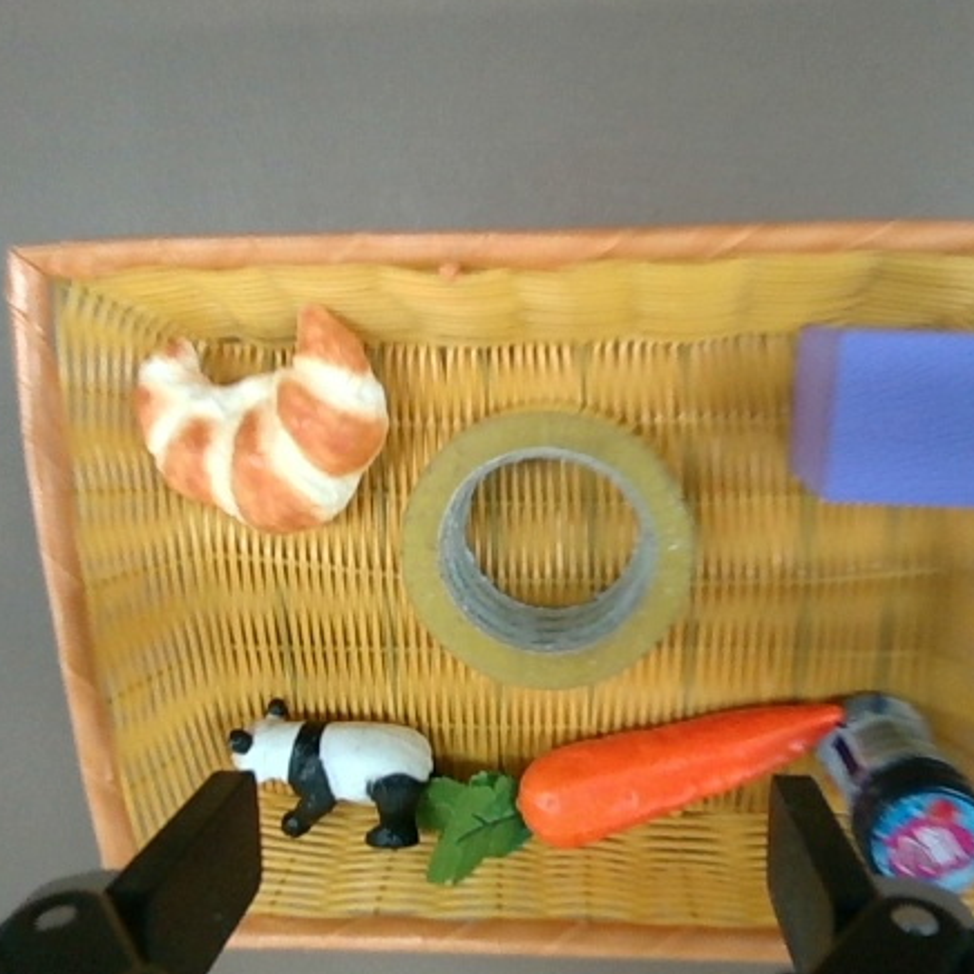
Q1. Direction in the image for moving the tape to the croissant? Pick up or down.
(A) up (B) down
A1. A

Q2. Moving the croissant toward the block located at x=901, y=409: is that a move to the left or to the right in this view?
(A) right (B) left
A2. A

Q3. Consider the croissant. Is the tape to its right or its left in the image?
(A) right (B) left
A3. A

Q4. Take the tape as the reference point: in the frame, is the block located at x=901, y=409 up or down from it?
(A) down (B) up
A4. B

Q5. Estimate the width of the tape: is it above 8 centimeters?
(A) No (B) Yes
A5. B

